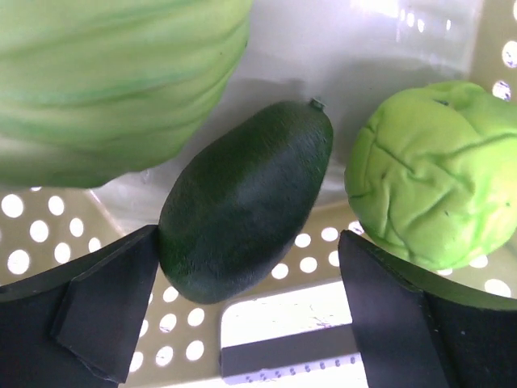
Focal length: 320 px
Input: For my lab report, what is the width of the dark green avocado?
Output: About 5.1 centimetres across.
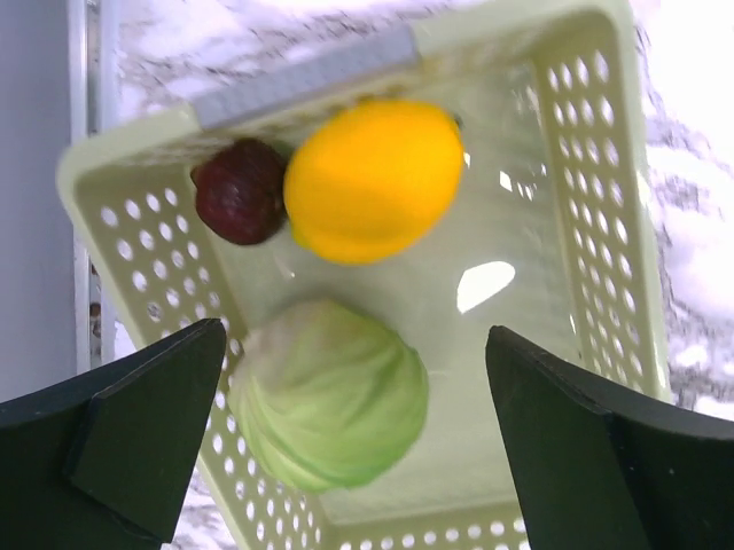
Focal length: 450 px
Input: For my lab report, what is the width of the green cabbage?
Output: About 9.0 centimetres across.
